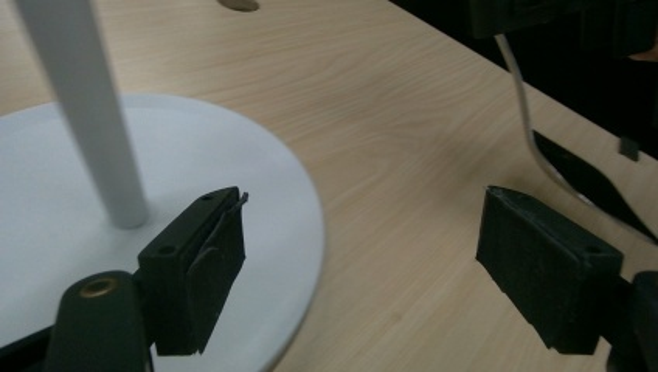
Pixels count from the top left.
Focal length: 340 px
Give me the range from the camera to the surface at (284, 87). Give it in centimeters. Approximately 30.6 cm.
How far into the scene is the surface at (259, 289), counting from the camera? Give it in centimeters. I'd say 16.7 cm.
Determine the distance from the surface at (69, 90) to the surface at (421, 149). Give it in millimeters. Close to 247 mm.
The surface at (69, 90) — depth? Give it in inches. Depth: 4.4 in.
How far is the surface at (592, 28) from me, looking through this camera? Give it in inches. It's about 7.8 in away.
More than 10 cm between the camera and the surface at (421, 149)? Yes.
